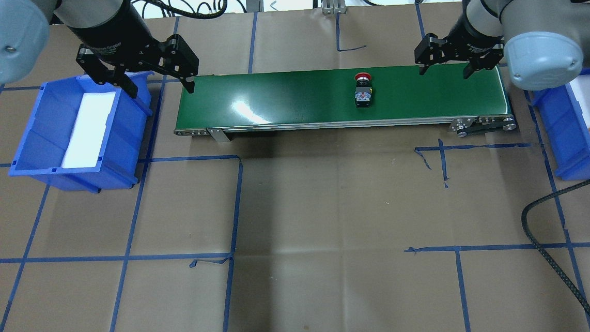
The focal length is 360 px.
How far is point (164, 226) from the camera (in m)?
0.832
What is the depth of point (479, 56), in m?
0.595
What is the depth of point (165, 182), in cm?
87.6
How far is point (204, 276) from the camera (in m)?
0.778
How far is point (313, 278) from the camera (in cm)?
76.9
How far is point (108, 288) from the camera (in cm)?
77.8
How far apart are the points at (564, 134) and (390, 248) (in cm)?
46.4
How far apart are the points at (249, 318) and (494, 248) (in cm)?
53.6
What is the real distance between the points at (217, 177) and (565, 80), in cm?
72.4
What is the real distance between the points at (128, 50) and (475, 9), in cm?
47.4
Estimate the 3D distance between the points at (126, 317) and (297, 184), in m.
0.451
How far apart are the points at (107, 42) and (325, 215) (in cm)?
53.9
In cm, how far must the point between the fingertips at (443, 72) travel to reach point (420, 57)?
9.3
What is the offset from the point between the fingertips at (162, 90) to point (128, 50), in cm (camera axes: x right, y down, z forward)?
1.7, -2.5, -12.7
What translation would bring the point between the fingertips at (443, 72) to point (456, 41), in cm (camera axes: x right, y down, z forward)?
-1.8, -1.9, -13.0
